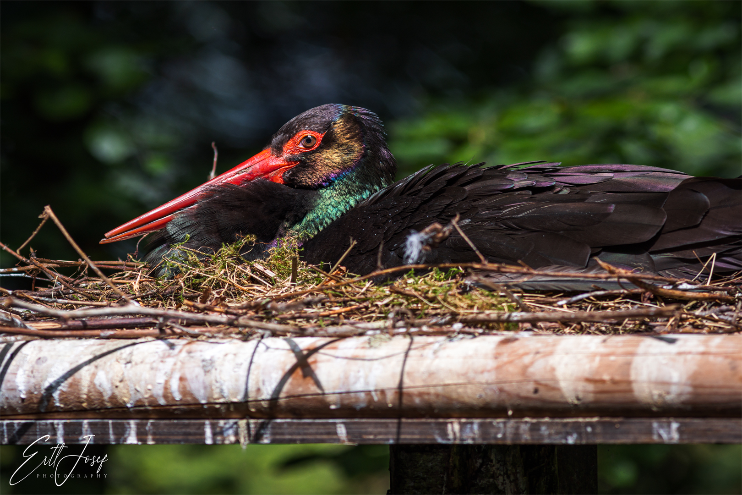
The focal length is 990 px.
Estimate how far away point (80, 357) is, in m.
0.91
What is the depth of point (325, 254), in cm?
120.9
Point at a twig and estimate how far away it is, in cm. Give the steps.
Position in the image: (154, 313)
Edge pixels: (12, 302), (299, 331)
Span in the image = sqrt((299 - 12)^2 + (331 - 302)^2) = 288 px
Real span: about 26.0 cm
Depth = focal length * real span / span in the image = 990 * 26.0 / 288 = 89.4 cm
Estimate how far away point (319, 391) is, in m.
0.87
